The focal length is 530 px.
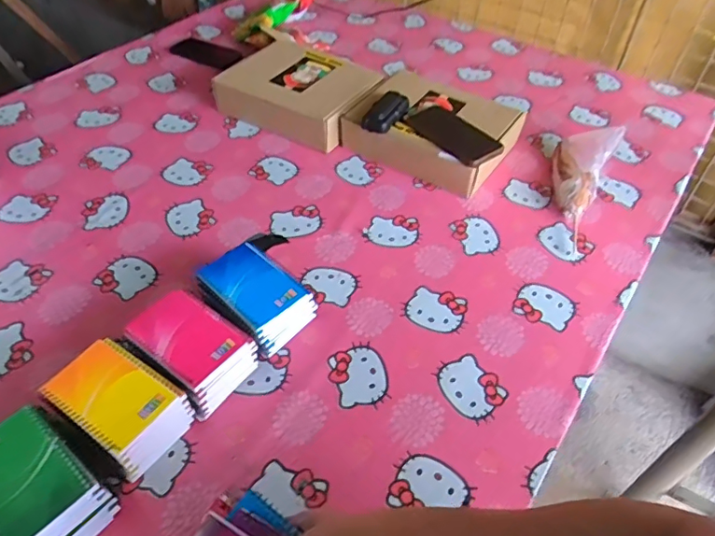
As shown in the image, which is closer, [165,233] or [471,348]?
[471,348]

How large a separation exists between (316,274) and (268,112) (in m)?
0.399

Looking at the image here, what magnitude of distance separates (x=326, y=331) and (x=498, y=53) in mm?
917

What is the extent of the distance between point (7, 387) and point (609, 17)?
1516 millimetres

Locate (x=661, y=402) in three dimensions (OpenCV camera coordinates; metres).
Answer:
(1.011, 0.449, 1.765)

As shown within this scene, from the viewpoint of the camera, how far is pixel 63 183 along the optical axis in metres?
0.933

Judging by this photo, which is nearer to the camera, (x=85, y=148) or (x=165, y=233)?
(x=165, y=233)

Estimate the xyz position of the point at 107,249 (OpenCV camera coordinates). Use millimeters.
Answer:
(-386, -28, 819)

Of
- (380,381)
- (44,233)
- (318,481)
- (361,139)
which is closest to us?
(318,481)

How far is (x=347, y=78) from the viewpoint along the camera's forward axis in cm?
106.2

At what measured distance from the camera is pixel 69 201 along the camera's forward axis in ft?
2.943

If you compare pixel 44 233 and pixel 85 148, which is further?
pixel 85 148

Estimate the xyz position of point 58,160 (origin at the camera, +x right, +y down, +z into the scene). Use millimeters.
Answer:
(-555, -200, 984)

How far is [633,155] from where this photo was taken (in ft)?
3.485

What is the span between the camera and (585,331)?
2.424ft

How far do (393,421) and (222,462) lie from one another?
0.661 feet

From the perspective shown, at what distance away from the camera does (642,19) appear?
1325 millimetres

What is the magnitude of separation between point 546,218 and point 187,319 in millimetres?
596

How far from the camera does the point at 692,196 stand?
148.2cm

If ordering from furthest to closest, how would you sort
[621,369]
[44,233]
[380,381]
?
[621,369] → [44,233] → [380,381]

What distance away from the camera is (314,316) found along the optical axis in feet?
2.361

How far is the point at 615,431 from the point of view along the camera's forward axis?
1.658 metres

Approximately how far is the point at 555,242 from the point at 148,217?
66.3 cm
